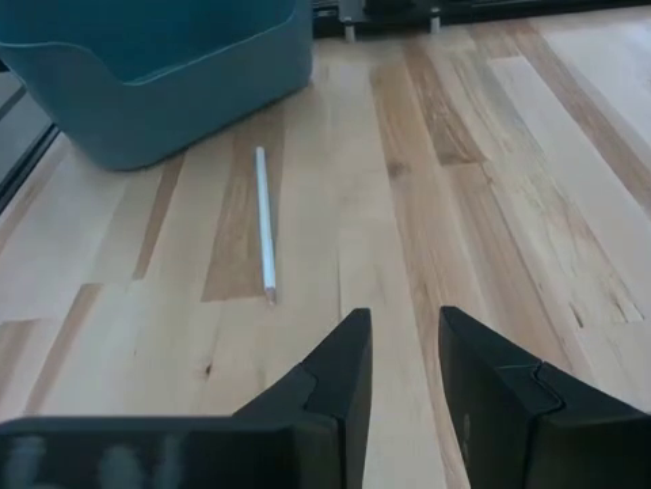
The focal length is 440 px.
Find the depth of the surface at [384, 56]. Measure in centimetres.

51 centimetres

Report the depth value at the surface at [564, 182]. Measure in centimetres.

33 centimetres

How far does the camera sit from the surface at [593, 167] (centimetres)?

33 centimetres

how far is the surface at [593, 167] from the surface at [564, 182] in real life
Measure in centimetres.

3 centimetres

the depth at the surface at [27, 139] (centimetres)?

47 centimetres

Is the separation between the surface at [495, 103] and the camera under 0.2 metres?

no

